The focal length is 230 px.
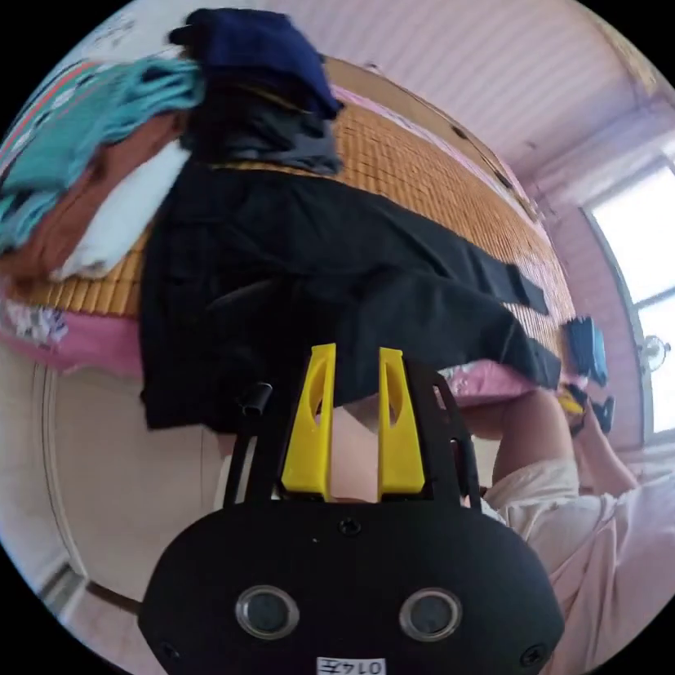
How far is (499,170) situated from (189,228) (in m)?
1.940

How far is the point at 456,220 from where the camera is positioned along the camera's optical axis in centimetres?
53.9

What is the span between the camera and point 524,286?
59.7 cm

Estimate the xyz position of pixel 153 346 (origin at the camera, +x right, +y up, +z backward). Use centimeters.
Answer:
(-19.9, -0.8, -20.3)

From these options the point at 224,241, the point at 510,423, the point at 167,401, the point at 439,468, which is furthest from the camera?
the point at 510,423

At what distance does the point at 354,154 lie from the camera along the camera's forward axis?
44.4 centimetres

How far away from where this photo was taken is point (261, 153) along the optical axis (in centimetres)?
30.2

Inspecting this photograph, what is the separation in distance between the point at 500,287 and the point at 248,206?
617mm

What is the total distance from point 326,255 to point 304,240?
38 millimetres

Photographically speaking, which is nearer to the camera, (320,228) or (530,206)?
(320,228)

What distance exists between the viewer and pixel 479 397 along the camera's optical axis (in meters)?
0.453

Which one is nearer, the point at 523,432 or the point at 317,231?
the point at 317,231

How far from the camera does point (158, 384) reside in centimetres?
19.2

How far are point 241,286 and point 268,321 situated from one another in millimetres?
55

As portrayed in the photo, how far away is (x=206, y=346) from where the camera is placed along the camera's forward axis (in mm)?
218

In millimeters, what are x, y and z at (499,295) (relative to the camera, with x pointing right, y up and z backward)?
(417, 115, -500)

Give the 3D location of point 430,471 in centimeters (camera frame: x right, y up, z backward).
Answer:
(2.8, -4.1, -6.0)

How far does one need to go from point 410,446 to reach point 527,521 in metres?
0.426

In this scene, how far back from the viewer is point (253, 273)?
0.257 metres

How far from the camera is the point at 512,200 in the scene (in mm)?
987

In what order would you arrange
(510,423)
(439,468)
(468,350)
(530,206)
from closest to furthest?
(439,468) → (468,350) → (510,423) → (530,206)

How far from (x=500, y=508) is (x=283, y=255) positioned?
0.544 meters

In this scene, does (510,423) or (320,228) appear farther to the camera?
(510,423)
